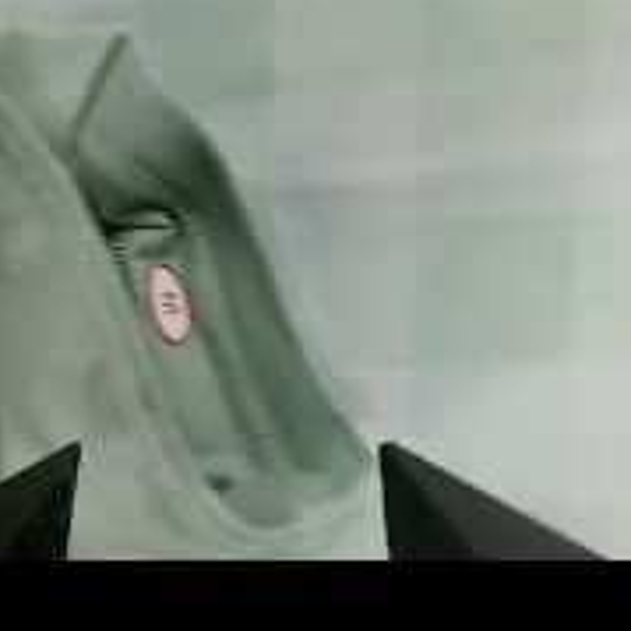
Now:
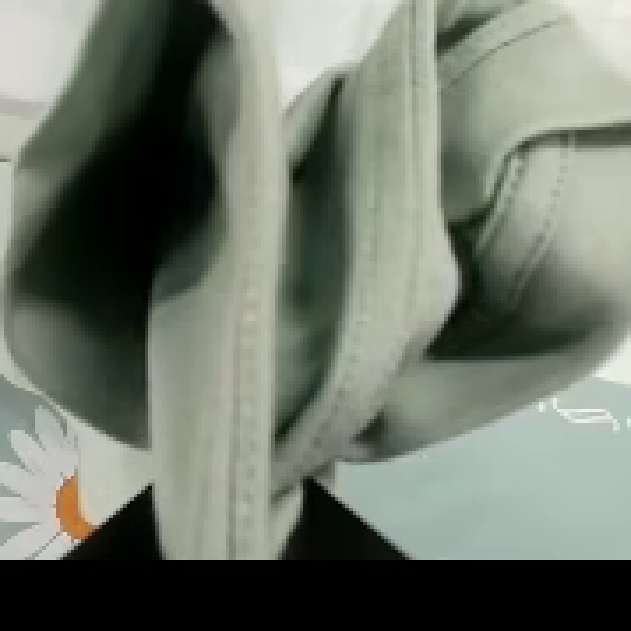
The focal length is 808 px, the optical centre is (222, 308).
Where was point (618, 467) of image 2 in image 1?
out of view
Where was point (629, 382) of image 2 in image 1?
out of view
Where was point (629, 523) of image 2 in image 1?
out of view
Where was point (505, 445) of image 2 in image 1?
out of view
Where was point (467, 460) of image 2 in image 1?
out of view
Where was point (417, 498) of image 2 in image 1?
out of view
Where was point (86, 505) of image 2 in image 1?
out of view
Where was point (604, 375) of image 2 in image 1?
out of view
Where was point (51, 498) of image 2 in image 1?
out of view
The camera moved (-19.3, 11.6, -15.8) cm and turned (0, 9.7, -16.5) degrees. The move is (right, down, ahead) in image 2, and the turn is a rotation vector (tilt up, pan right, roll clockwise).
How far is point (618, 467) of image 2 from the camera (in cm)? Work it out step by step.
Same point in image 1: out of view, so can't triangulate
Estimated depth ≈ 38.7 cm
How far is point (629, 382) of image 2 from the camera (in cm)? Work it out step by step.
Same point in image 1: out of view, so can't triangulate
Estimated depth ≈ 38.6 cm
